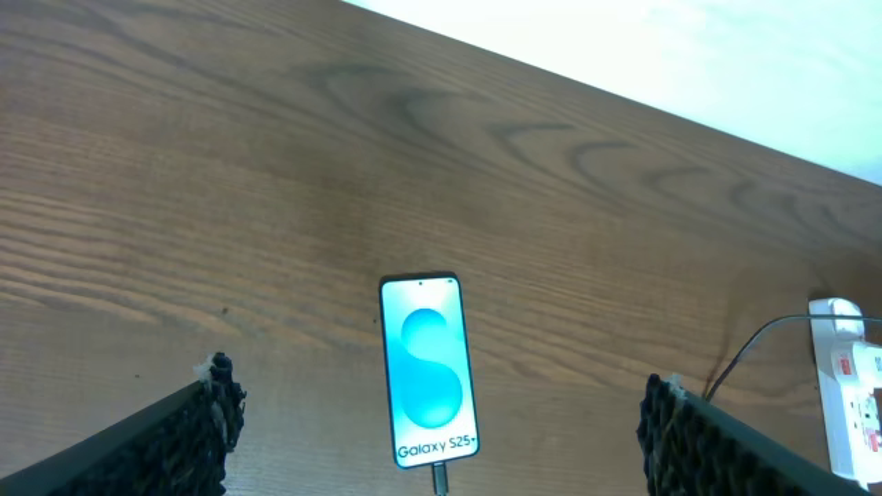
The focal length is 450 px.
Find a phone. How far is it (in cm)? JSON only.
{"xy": [433, 415], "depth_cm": 38.3}
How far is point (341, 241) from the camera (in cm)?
40.5
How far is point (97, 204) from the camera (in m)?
0.352
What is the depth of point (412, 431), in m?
0.374
